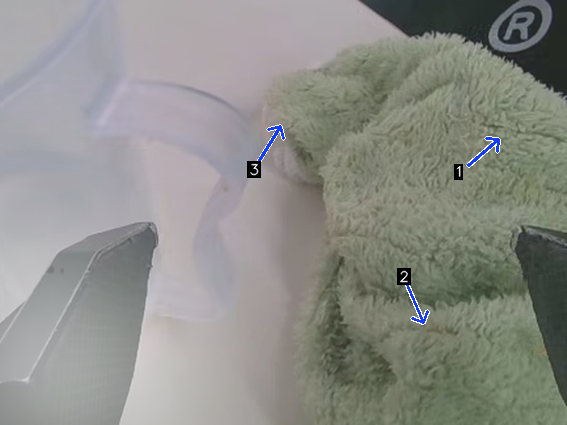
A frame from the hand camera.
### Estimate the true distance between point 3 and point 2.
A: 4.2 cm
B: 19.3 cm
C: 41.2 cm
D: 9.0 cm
D

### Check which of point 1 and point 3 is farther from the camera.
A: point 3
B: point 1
A

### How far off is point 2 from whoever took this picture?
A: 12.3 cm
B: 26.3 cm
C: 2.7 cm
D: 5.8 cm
A

